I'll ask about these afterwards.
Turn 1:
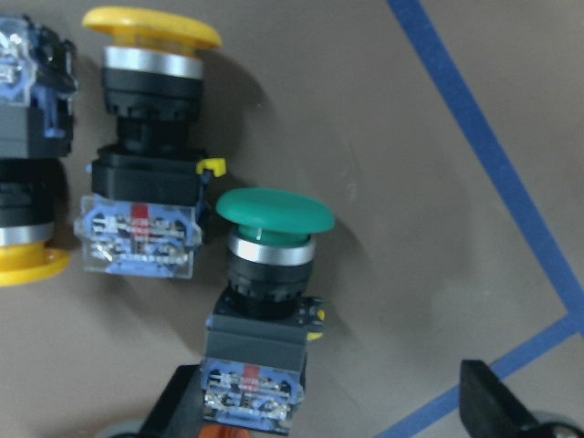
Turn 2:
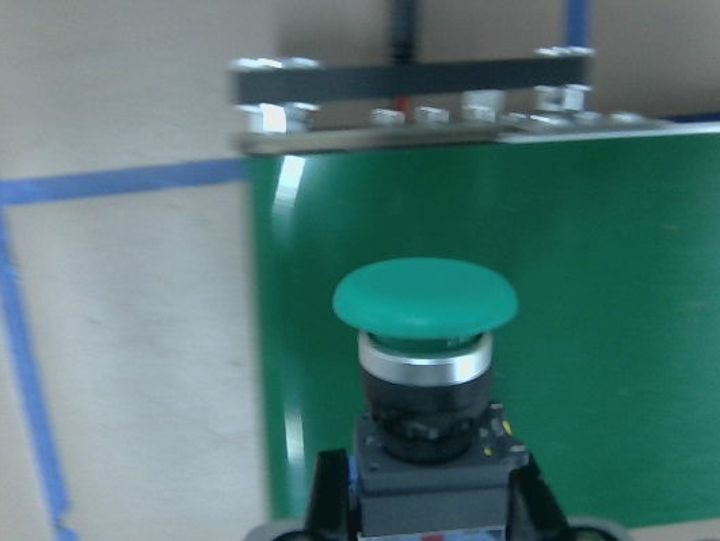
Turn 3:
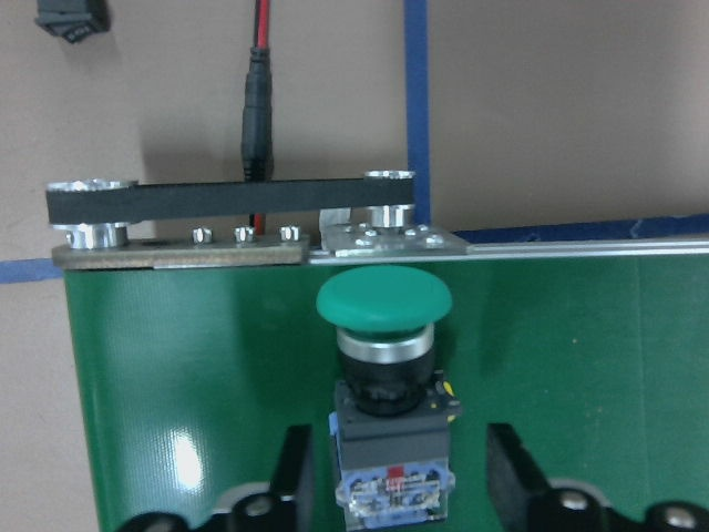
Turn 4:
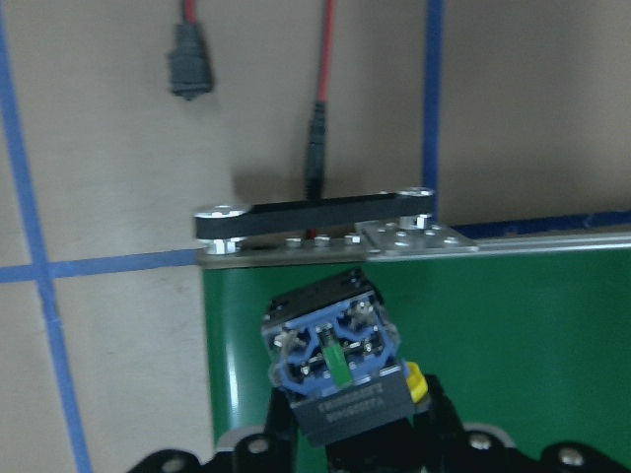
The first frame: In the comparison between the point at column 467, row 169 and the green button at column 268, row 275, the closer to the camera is the green button at column 268, row 275.
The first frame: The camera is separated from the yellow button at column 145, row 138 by five inches.
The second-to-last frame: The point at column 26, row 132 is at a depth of eight inches.
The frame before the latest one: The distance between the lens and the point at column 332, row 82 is nine inches.
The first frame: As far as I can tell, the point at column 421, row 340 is seven inches from the camera.
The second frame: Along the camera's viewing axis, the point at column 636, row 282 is eight inches out.
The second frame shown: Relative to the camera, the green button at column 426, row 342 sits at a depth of five inches.
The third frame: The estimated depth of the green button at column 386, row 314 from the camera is six inches.
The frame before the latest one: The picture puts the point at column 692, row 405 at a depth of seven inches.
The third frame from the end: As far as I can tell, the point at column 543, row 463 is nine inches from the camera.
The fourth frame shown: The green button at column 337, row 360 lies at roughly five inches from the camera.
